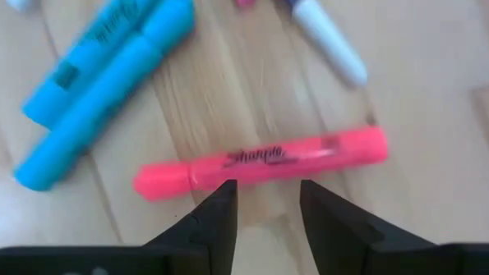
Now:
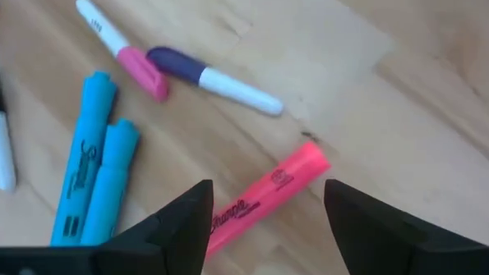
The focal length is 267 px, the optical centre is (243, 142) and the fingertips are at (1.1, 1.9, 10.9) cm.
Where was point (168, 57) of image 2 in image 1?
out of view
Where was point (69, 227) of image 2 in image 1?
[66, 78]
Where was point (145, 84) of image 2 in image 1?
out of view
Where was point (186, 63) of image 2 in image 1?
out of view
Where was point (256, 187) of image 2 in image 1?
[300, 143]
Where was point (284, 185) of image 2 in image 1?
[329, 157]
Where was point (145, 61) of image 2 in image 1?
out of view
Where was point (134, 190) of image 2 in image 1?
[158, 79]
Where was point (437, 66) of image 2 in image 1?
out of view
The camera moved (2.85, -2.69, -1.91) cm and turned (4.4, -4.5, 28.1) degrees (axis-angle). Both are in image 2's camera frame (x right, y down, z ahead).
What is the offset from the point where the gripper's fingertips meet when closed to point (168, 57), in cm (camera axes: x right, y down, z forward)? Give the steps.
In image 1: out of view, so can't triangulate
Depth by eye ≈ 16.0 cm
Right of the camera = (x − centre x) × depth ÷ focal length = (168 − 243) × 16.0 ÷ 267 = -4.5 cm
Down from the camera = (y − centre y) × depth ÷ focal length = (57 − 142) × 16.0 ÷ 267 = -5.1 cm
From the fingertips = (right, down, depth) − fingertips = (-4.5, -5.1, 16.0) − (1.1, 1.9, 10.9) = (-5.6, -7.0, 5.1) cm
Would closing now pinch that exact spot? no
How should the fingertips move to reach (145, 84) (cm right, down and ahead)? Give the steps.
In image 1: out of view, so can't triangulate
Depth by eye ≈ 16.0 cm
Right of the camera = (x − centre x) × depth ÷ focal length = (145 − 243) × 16.0 ÷ 267 = -5.9 cm
Down from the camera = (y − centre y) × depth ÷ focal length = (84 − 142) × 16.0 ÷ 267 = -3.5 cm
From the fingertips = (right, down, depth) − fingertips = (-5.9, -3.5, 16.0) − (1.1, 1.9, 10.9) = (-7.0, -5.4, 5.1) cm
Would closing now pinch that exact spot? no
